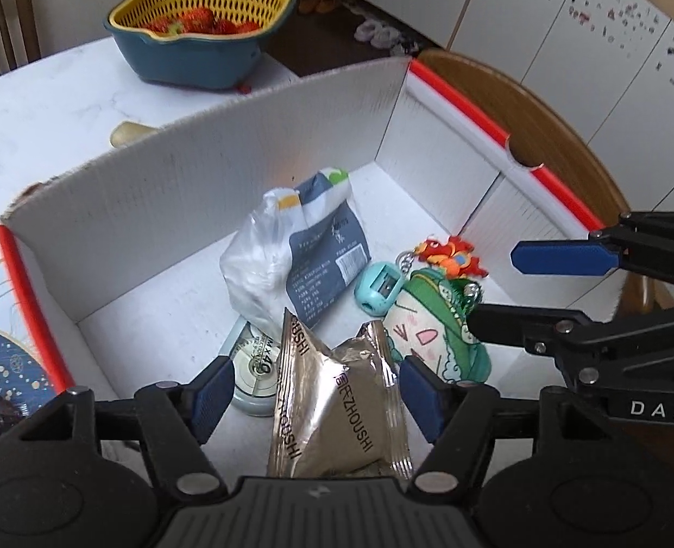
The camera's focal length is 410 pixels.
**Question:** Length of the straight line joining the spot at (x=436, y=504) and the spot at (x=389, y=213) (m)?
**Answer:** They're about 0.284m apart.

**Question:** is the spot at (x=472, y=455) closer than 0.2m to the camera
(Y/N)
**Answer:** Y

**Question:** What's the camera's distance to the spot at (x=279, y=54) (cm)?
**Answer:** Roughly 178.3cm from the viewpoint.

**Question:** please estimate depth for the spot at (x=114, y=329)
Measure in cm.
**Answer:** About 22.9cm from the camera.

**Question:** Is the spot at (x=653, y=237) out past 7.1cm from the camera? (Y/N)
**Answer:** Y

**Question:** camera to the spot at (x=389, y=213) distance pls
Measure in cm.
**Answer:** 32.6cm from the camera.

